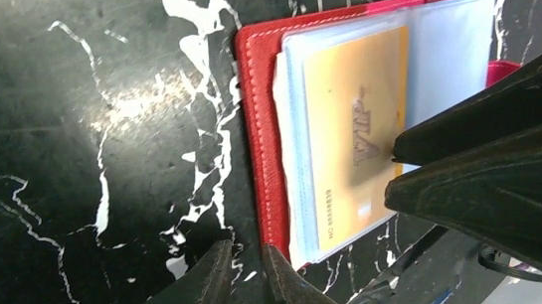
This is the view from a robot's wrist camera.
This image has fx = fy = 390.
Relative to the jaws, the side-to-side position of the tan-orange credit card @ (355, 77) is 0.042m right.
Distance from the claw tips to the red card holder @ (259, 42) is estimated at 0.075m.
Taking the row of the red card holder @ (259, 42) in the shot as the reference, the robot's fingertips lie below it.
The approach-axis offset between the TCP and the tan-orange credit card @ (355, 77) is 0.051m.
